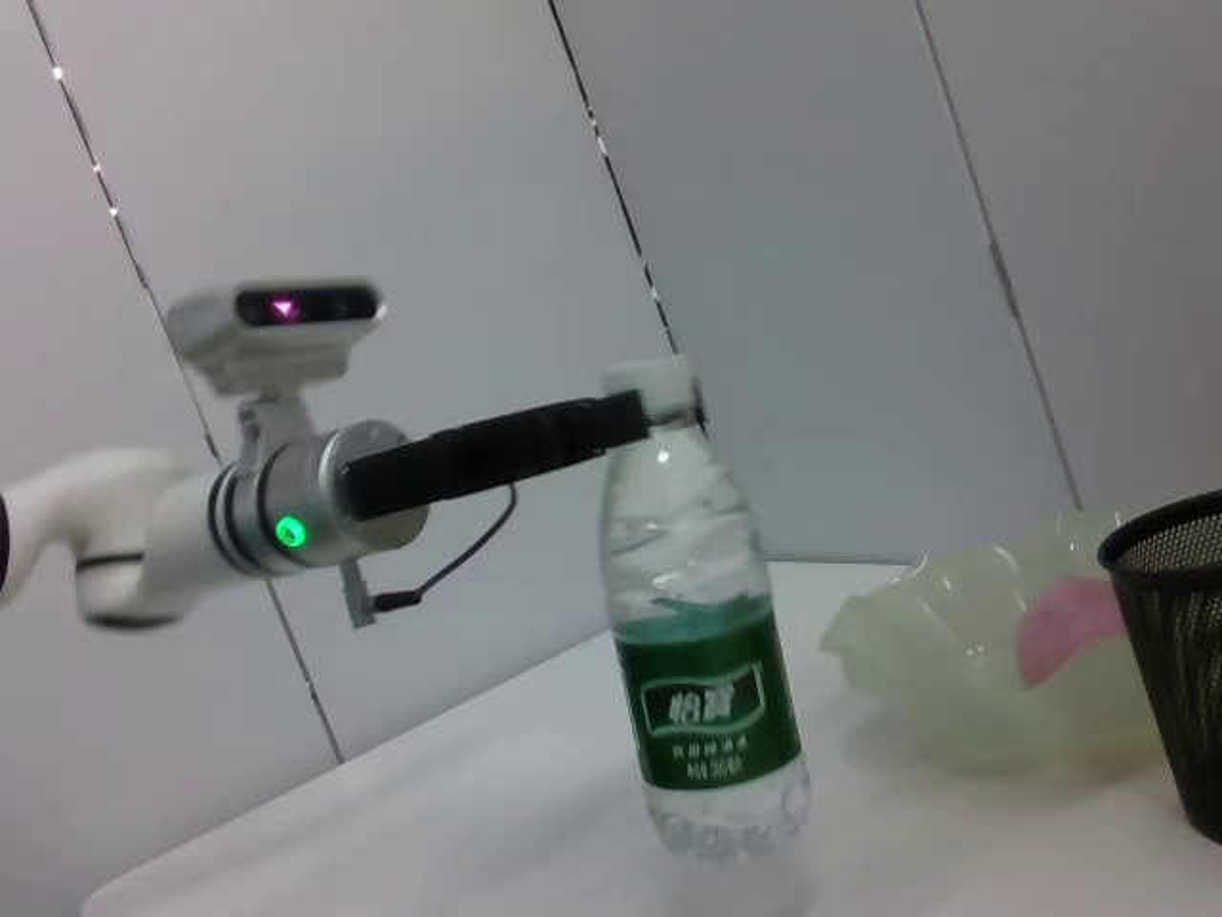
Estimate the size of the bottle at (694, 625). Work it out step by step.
True span: about 18.6 cm
Endpoints: (642, 363), (740, 857)
Span in pixels = sqrt((740 - 642)^2 + (857 - 363)^2) = 504 px
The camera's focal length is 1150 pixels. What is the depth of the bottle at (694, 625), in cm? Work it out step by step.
Depth = focal length * true span / span in pixels = 1150 * 18.6 / 504 = 42.4 cm
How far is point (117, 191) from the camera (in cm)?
86.0
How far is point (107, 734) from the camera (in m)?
0.844
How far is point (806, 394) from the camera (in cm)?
90.1
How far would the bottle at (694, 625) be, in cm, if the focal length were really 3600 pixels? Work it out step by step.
Depth = focal length * true span / span in pixels = 3600 * 18.6 / 504 = 132.9 cm
